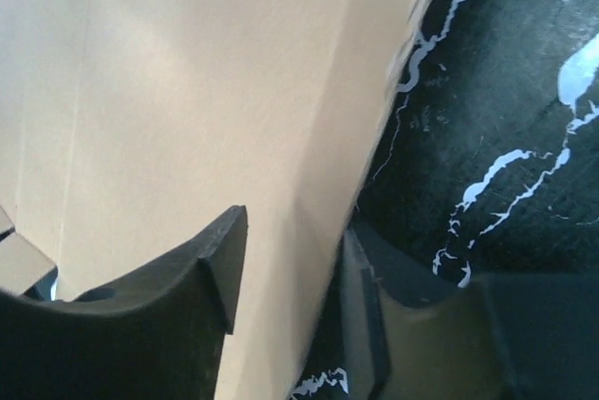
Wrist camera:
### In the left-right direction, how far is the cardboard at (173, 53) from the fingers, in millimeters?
Maybe 59 mm to the left.

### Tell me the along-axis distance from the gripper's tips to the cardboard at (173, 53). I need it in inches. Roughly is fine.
Looks like 4 in.

